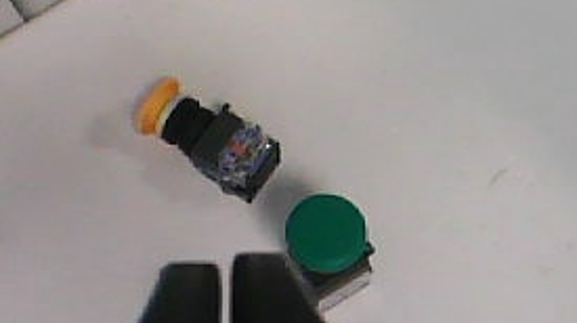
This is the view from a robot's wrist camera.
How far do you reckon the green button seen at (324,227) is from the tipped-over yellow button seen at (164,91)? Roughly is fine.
5 in

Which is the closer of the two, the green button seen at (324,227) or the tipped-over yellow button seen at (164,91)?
the green button

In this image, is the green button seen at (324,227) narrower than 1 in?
no

